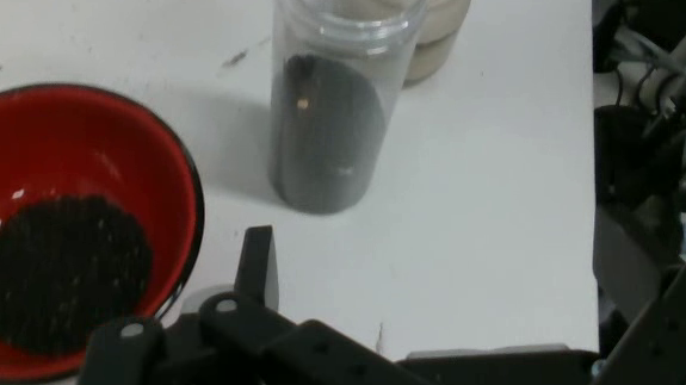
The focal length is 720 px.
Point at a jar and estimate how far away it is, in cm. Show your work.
Pixel: (343, 66)
Endpoints: (272, 39), (413, 54)
Span in pixels = √((413 − 272)² + (54 − 39)²) = 142 px
True span ≈ 6.2 cm
Distance = focal length × true span / span in pixels = 720 × 6.2 / 142 = 31.4 cm
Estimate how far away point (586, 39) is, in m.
0.509
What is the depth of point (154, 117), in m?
0.384
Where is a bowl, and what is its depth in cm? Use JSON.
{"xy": [59, 227], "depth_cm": 40.3}
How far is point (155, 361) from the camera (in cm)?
12.4
